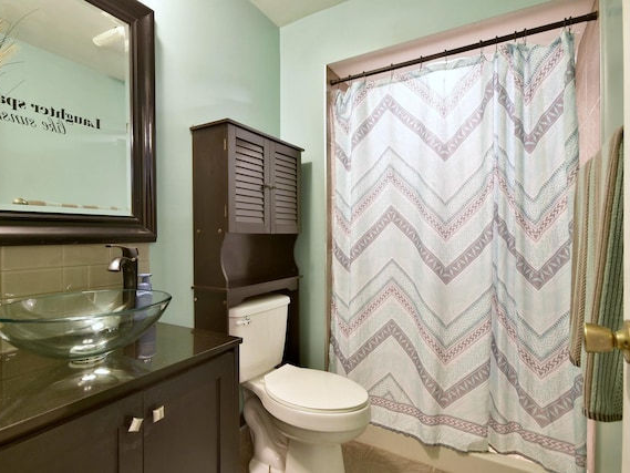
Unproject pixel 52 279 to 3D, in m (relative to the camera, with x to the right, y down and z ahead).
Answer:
(-0.81, 0.13, 1.01)

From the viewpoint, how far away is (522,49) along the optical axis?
1.55 m

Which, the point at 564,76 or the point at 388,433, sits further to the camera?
the point at 388,433

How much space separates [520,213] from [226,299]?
1.37 meters

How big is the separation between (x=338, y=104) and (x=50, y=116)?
141cm

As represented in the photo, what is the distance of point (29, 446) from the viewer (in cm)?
56

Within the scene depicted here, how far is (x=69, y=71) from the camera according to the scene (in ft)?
3.50

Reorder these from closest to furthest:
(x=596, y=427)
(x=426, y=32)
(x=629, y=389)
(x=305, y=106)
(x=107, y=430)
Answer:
1. (x=629, y=389)
2. (x=107, y=430)
3. (x=596, y=427)
4. (x=426, y=32)
5. (x=305, y=106)

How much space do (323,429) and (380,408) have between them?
65cm

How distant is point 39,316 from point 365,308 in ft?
4.66

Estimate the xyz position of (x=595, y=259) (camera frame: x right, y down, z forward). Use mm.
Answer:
(650, 54, 801)

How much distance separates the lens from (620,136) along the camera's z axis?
74 cm

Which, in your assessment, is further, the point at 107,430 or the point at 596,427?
the point at 596,427

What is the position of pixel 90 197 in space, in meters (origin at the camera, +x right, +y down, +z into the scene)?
(-0.77, -0.13, 1.11)

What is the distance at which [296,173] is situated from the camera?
190 cm

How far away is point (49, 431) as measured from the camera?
59 cm

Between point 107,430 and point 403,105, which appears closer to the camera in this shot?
point 107,430

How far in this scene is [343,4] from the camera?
191cm

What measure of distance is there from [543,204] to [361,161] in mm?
879

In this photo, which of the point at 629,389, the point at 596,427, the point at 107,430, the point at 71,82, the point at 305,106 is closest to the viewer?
the point at 629,389

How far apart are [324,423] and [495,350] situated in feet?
2.89

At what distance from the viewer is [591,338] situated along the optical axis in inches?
21.9

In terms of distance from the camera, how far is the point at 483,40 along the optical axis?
1.74 metres
